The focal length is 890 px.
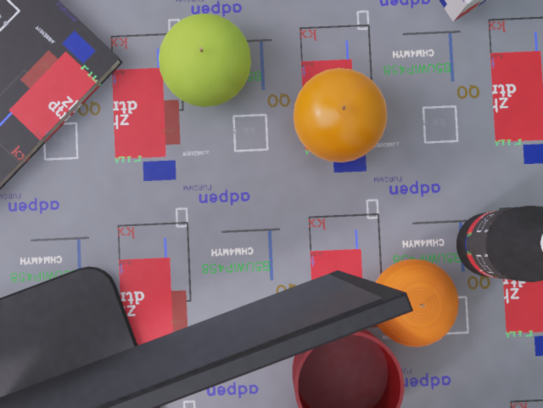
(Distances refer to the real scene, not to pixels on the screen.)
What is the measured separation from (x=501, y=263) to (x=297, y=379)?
193mm

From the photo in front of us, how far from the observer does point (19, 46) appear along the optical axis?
827 millimetres

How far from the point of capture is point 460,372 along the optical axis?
83.1 centimetres

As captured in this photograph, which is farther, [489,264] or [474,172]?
[474,172]

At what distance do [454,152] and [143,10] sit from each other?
32.3cm

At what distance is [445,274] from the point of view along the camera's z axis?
784mm

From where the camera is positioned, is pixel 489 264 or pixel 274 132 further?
pixel 274 132

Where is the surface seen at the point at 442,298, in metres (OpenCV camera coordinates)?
(0.147, 0.081, 0.767)

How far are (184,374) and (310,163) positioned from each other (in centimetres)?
49.4

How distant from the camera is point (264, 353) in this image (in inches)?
14.07

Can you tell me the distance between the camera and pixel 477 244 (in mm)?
751

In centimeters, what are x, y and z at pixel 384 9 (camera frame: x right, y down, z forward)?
(10.8, -18.4, 84.8)

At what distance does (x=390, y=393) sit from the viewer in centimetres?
79.0

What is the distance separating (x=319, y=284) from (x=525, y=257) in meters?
0.162

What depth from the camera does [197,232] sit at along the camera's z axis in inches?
32.98

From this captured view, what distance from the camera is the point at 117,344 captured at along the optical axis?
2.699 ft

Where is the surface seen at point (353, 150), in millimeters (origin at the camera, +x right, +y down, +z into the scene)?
(72, -46, 781)

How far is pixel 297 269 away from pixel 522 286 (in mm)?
211

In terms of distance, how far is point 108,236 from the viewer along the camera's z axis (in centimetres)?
83.7

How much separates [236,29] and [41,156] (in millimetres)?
221

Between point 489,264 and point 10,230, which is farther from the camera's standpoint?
point 10,230
